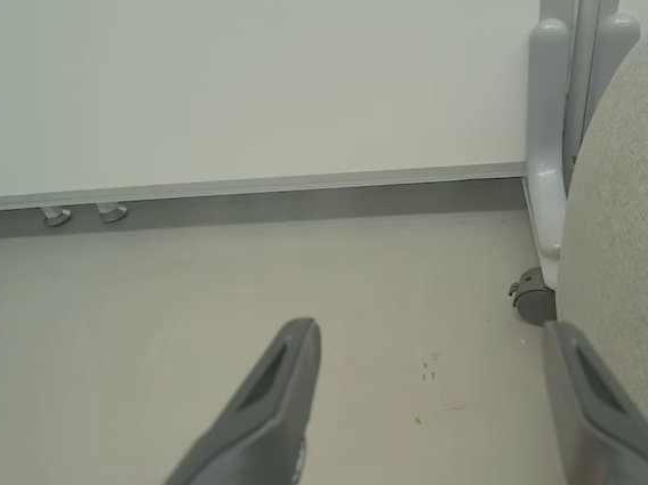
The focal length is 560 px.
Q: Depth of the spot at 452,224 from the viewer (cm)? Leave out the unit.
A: 75.4
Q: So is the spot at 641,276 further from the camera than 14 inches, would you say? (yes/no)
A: no
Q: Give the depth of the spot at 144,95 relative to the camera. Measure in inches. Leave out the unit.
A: 28.4
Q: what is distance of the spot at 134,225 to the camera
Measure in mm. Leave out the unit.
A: 898
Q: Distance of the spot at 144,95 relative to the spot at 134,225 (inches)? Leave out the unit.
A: 9.5
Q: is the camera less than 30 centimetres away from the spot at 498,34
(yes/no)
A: no
